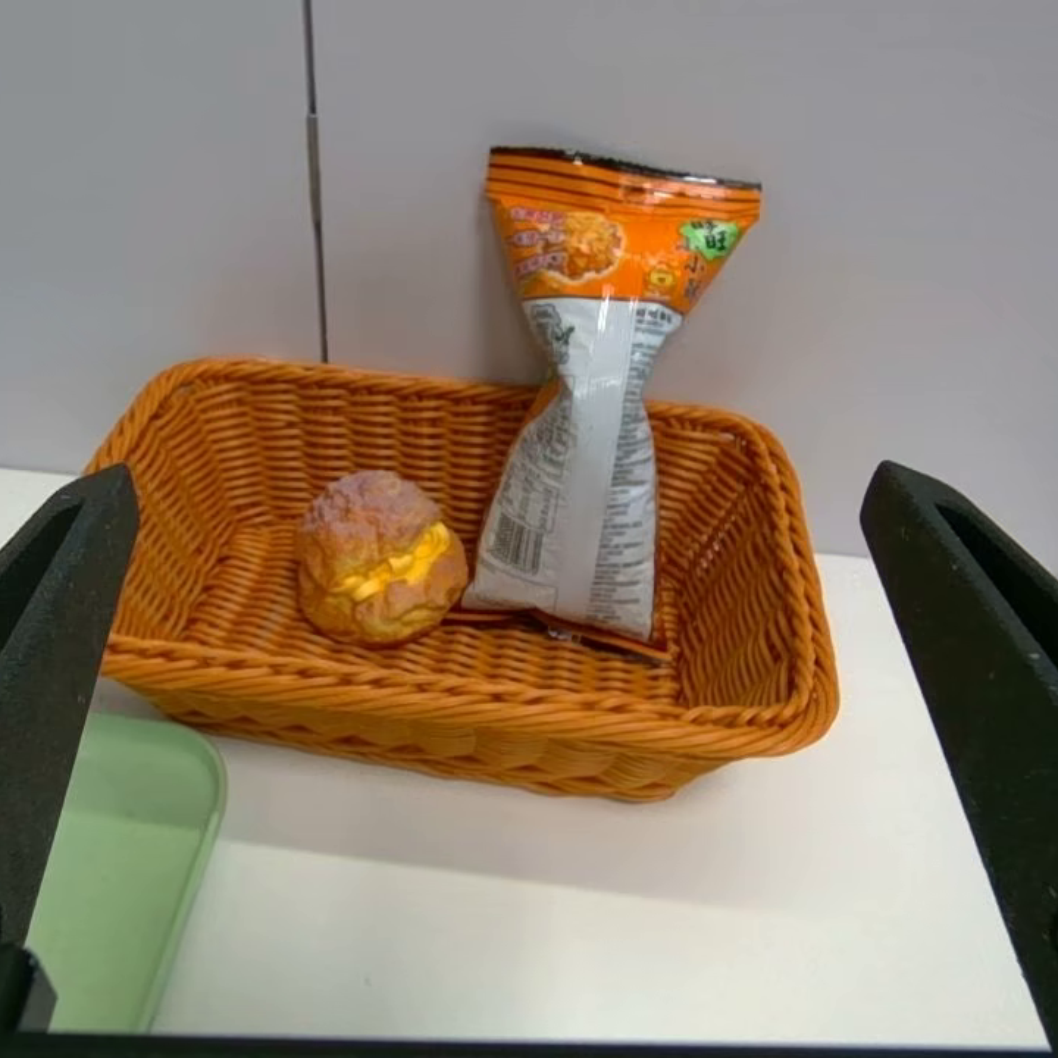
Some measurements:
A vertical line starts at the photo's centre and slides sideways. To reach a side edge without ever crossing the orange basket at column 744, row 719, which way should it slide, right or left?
left

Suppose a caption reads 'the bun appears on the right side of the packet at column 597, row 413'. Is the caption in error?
yes

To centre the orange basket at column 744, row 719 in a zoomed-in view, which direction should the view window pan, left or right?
right

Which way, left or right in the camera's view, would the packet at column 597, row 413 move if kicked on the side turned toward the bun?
right

